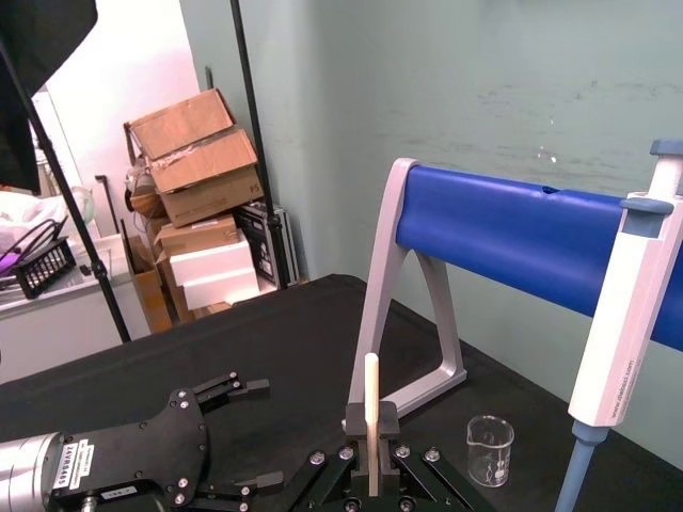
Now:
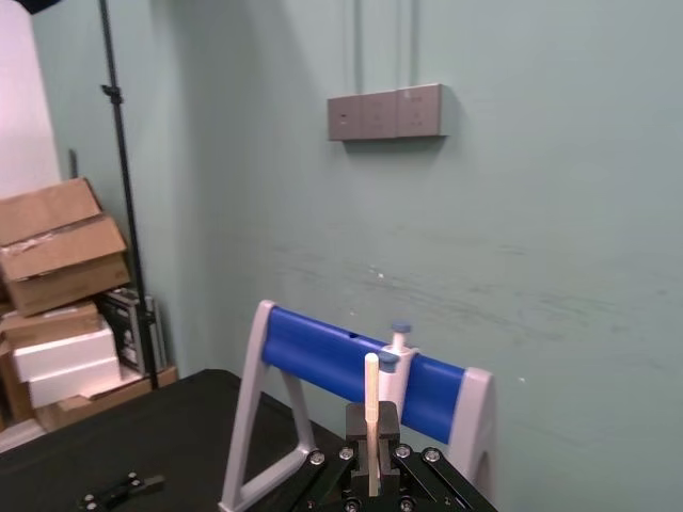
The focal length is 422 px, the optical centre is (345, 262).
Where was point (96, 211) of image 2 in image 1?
[229, 123]
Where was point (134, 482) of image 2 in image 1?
[235, 384]
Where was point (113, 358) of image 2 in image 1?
[251, 269]
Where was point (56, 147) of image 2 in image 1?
[194, 65]
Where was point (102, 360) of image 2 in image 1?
[242, 270]
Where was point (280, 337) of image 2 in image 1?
[422, 207]
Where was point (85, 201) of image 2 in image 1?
[219, 112]
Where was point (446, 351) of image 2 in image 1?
hidden
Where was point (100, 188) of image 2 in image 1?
[231, 100]
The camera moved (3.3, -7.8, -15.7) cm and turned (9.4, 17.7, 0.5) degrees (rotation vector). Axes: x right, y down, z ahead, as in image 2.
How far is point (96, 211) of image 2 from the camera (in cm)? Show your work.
Same point in image 1: (229, 123)
Lens distortion: small
Without the rotation = (229, 123) rotated by (-9.4, -17.7, -0.5) degrees = (78, 184)
Shift in y = 184 − 211 = -27 px
Pixels from centre = 184 − 262 = -78 px
Depth = (focal length × move down − pixels from centre × move ahead) / shift = (422 × (-7.8) − (-78) × (-15.7)) / (-27) = (-3291.6 − 1224.6) / (-27) = -4516.2 / (-27) = 167.3 cm
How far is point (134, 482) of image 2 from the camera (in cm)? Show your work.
Same point in image 1: (235, 384)
Lens distortion: small
Without the rotation = (235, 384) rotated by (-9.4, -17.7, -0.5) degrees = (65, 492)
Shift in x = 65 − 134 = -69 px
Pixels from centre = 65 − 345 = -280 px
Depth = (focal length × move right − pixels from centre × move ahead) / shift = (422 × 3.3 − (-280) × (-15.7)) / (-69) = (1392.6 − 4396) / (-69) = -3003.4 / (-69) = 43.5 cm
